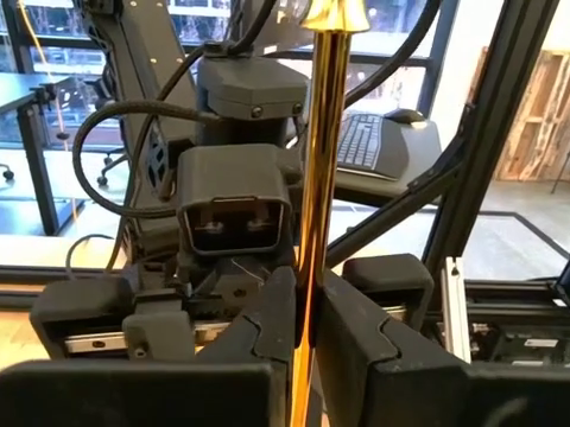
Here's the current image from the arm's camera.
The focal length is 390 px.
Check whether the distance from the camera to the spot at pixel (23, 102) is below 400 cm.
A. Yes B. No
A
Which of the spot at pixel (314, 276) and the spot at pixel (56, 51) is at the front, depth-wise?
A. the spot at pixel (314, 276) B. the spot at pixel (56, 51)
A
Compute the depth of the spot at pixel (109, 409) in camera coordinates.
4 cm
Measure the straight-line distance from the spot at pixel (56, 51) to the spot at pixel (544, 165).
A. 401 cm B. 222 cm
A
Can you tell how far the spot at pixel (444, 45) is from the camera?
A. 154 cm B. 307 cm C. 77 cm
B
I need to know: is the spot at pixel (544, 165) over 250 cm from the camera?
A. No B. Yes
B
